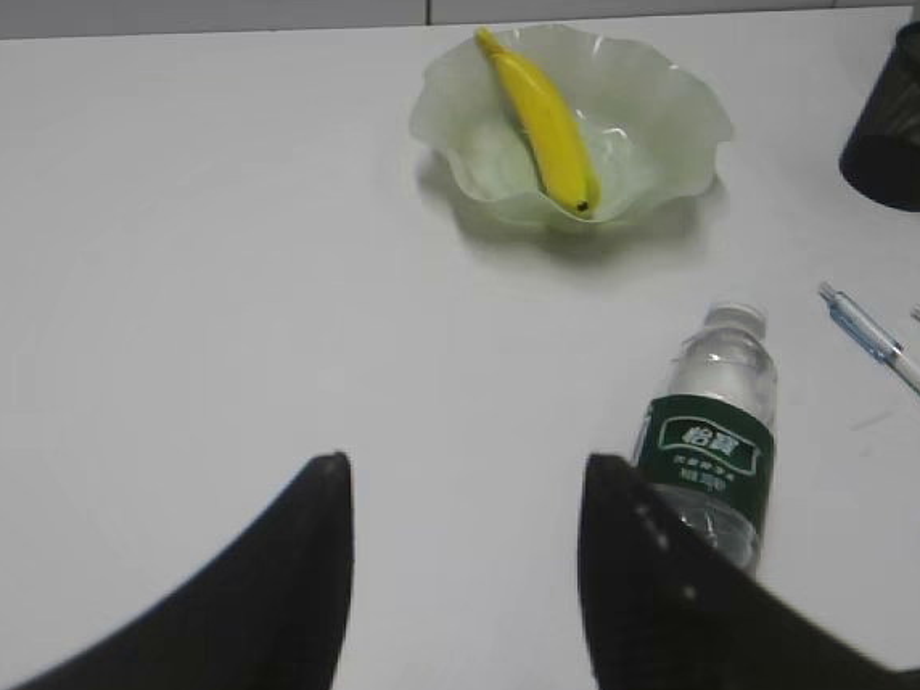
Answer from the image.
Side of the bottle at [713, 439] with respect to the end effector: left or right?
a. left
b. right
b. right
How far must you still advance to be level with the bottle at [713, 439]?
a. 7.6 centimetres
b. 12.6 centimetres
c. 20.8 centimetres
c. 20.8 centimetres
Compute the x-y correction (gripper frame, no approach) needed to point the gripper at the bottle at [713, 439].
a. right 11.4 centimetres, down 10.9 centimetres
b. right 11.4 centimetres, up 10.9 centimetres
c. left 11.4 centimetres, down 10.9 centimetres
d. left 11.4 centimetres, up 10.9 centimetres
a. right 11.4 centimetres, down 10.9 centimetres
